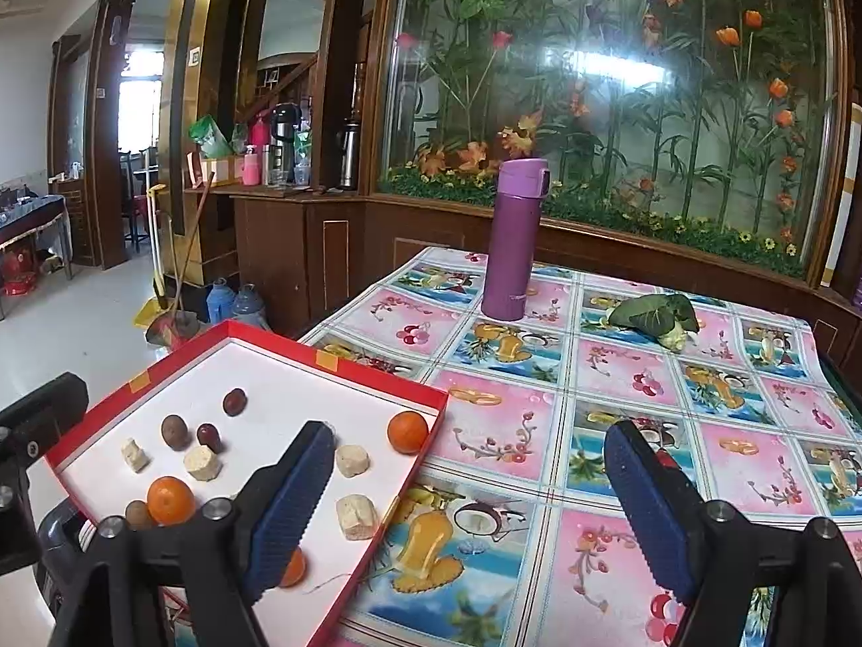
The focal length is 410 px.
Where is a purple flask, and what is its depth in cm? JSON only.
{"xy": [522, 179], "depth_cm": 49.1}
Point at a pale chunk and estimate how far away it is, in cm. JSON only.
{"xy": [355, 509], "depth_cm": 23.3}
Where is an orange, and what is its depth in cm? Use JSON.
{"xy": [407, 431], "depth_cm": 30.5}
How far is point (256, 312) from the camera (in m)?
1.55
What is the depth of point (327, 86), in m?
1.41
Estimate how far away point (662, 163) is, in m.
1.28
